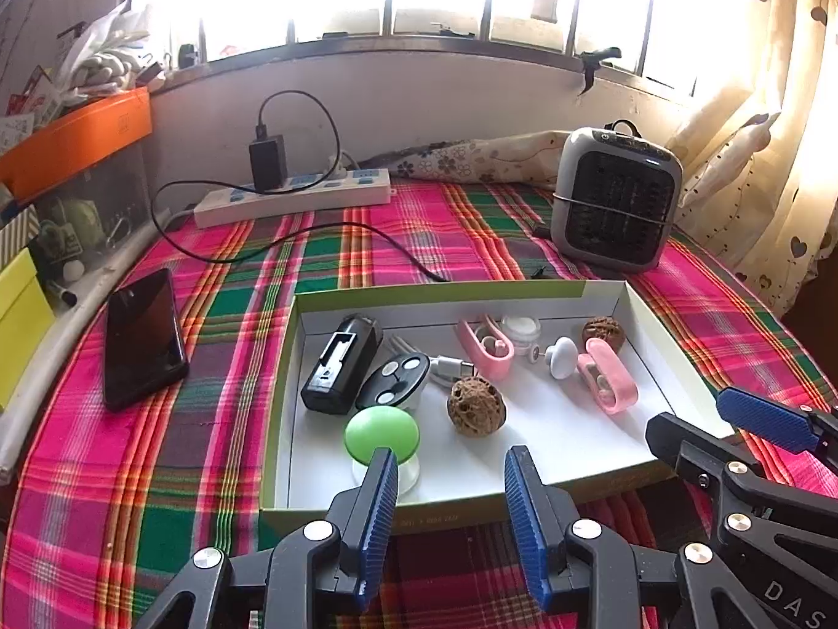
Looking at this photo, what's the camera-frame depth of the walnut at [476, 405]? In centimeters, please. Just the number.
19
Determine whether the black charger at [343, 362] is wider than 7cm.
no
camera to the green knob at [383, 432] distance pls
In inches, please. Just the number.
6
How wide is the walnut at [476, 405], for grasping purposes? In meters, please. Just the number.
0.03
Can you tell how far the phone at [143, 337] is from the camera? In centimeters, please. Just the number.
22
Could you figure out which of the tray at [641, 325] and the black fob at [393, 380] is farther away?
tray
